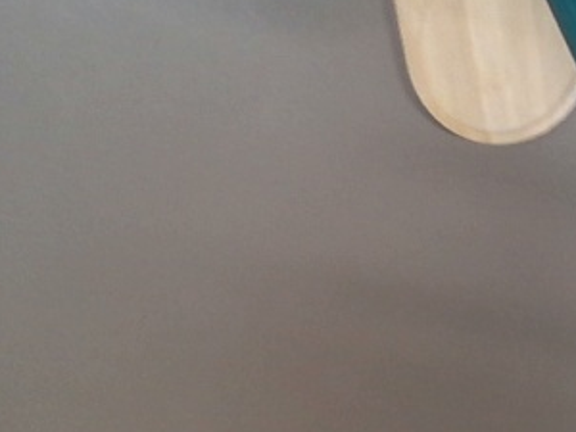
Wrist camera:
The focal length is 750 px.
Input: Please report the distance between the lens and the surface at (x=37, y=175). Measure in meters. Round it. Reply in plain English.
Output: The camera sees the surface at (x=37, y=175) at a depth of 0.58 m.
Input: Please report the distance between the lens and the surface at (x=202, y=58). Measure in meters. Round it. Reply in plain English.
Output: The camera sees the surface at (x=202, y=58) at a depth of 0.56 m.
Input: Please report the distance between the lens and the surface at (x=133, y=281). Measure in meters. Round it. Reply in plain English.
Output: The camera sees the surface at (x=133, y=281) at a depth of 0.60 m.
